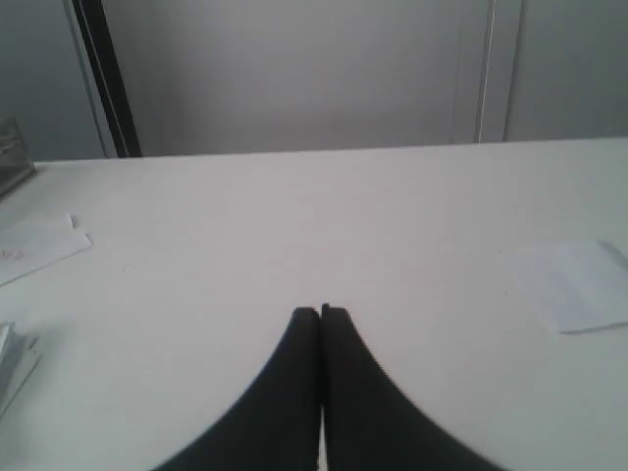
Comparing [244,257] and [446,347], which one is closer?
[446,347]

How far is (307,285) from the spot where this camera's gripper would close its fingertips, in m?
0.330

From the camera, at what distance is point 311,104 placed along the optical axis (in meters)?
0.914

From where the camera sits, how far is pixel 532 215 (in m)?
0.539

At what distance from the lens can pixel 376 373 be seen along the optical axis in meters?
0.086

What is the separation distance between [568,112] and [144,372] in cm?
85.4

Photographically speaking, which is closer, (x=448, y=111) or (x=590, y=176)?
(x=590, y=176)

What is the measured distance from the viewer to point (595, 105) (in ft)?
2.910

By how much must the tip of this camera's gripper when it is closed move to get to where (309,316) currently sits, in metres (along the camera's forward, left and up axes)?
(-0.009, 0.002, 0.008)

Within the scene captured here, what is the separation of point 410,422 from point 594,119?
0.993m

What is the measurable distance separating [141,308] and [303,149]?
58.1cm

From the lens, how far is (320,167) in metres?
0.704

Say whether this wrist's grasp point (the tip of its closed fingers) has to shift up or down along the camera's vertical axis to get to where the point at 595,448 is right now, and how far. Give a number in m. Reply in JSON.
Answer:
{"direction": "down", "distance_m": 0.106}

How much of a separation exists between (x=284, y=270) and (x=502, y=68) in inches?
24.38

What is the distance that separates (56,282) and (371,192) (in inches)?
14.44

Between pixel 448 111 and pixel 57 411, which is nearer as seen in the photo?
pixel 57 411

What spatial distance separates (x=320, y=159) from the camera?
73.1 cm

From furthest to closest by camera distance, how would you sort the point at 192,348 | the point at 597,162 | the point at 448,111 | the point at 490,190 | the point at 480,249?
the point at 448,111 > the point at 597,162 > the point at 490,190 > the point at 480,249 > the point at 192,348

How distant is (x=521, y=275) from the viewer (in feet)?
1.449

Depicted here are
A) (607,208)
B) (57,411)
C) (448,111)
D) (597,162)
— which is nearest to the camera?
(57,411)

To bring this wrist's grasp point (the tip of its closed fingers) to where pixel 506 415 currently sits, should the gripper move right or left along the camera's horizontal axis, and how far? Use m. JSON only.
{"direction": "right", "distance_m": 0.122}

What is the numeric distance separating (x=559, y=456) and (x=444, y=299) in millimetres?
152

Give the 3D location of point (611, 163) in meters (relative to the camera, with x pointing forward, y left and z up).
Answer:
(0.649, -0.398, 0.067)

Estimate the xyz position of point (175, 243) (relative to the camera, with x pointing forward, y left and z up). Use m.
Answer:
(0.532, 0.151, -0.033)

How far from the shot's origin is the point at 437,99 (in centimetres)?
89.6

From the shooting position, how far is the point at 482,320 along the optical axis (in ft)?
1.282

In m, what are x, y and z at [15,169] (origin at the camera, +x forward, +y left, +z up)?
(0.709, 0.432, 0.065)
